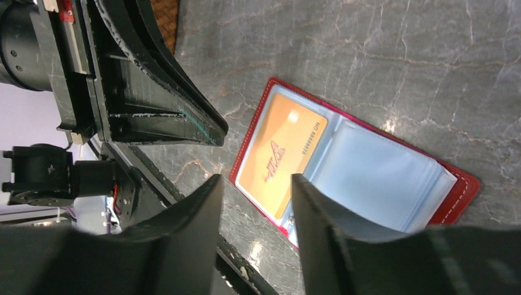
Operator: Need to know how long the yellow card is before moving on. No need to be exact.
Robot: Estimated 3 inches.
